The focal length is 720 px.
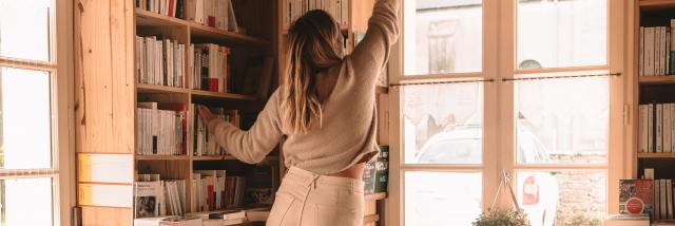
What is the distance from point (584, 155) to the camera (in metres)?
3.54

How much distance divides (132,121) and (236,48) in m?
1.14

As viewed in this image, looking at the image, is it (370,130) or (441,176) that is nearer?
(370,130)

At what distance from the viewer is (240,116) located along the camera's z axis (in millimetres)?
3920

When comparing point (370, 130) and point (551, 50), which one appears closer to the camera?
point (370, 130)

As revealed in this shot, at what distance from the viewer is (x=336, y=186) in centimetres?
274

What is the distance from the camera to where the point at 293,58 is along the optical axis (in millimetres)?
2734

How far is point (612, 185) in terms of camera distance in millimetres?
3316

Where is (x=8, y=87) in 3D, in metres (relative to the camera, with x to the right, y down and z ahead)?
(-1.29, -0.10, 2.82)

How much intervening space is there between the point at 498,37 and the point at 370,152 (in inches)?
50.6

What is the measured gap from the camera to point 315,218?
2717 mm

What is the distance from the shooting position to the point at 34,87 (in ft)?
9.57

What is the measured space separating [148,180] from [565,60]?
2.11 metres

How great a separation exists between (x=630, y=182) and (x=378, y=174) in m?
1.29

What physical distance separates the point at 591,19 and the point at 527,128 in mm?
622

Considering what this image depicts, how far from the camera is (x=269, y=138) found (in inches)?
121

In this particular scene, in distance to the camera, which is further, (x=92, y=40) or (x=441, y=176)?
(x=441, y=176)

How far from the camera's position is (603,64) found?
3.50m

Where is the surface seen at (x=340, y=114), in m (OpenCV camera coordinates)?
(0.01, 0.01, 2.71)

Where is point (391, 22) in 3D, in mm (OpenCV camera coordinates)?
(215, -356, 2832)

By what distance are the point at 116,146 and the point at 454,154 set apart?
176 cm
